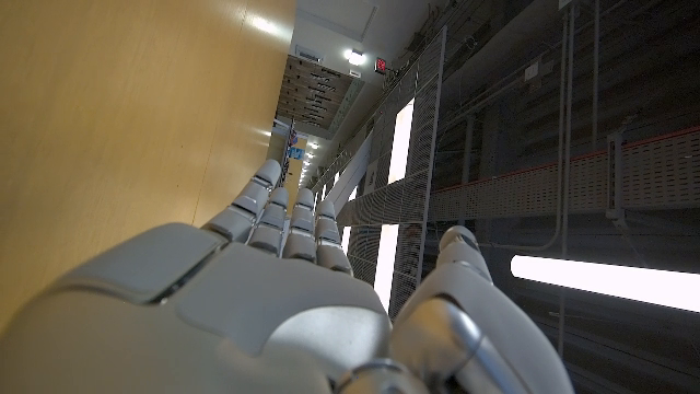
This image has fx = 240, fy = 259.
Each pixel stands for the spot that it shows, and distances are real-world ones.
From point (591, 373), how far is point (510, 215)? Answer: Approximately 100.6 centimeters.
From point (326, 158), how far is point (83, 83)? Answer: Approximately 637.0 centimeters.
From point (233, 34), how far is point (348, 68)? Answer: Approximately 538.5 centimeters.
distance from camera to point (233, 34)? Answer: Approximately 44.8 centimeters.
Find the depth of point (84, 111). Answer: Approximately 18.3 centimeters.
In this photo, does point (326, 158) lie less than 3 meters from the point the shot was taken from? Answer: No.
